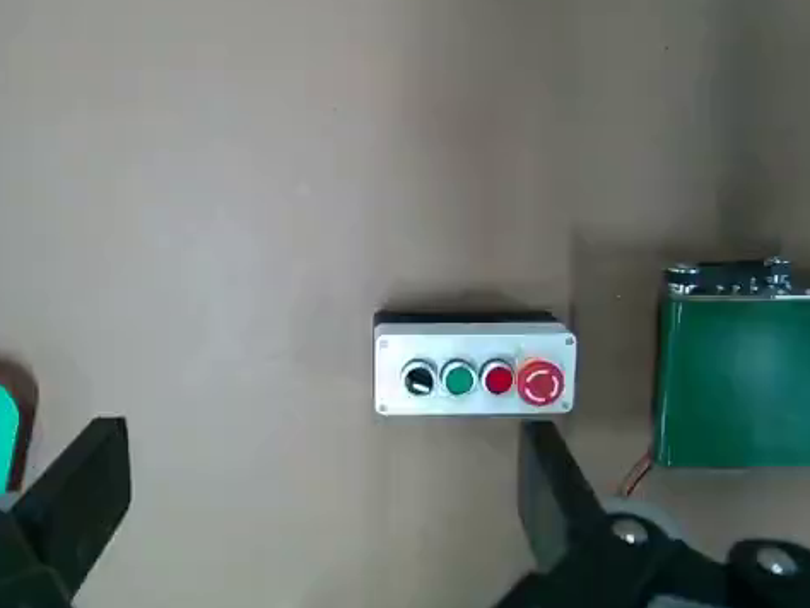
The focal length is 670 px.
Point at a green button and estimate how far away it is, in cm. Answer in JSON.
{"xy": [457, 376], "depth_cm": 55.2}
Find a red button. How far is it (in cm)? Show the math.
Location: (540, 381)
Edges: (516, 382), (563, 382)
Size in the image = 563 - 516 = 47 px
Real size: about 3.8 cm
Distance = focal length * real size / size in the image = 670 * 3.8 / 47 = 54.2 cm
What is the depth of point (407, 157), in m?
0.600
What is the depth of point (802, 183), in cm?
60.8
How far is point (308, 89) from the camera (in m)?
0.590
